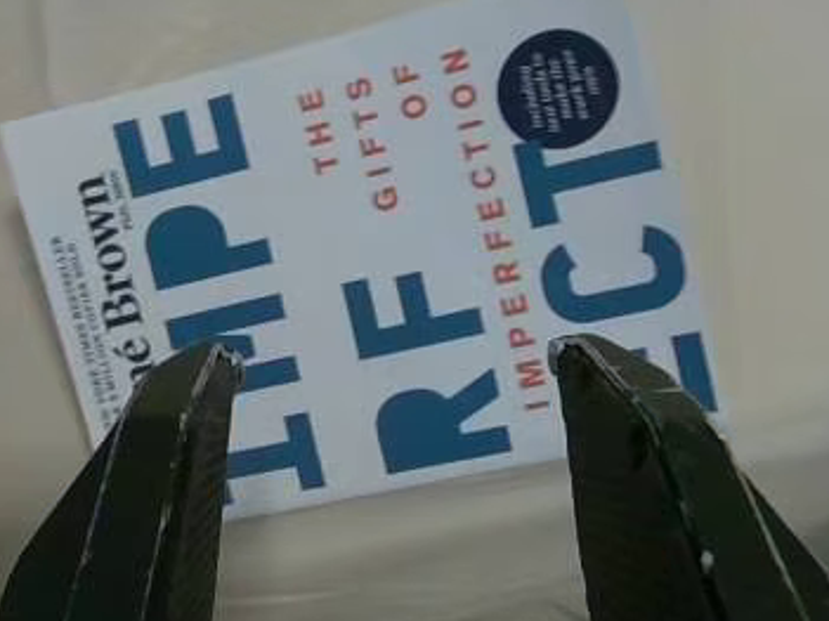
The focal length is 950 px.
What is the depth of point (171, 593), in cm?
7.4
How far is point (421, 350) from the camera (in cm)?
30.5
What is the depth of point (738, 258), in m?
0.306
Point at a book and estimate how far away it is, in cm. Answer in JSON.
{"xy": [412, 199], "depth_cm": 30.5}
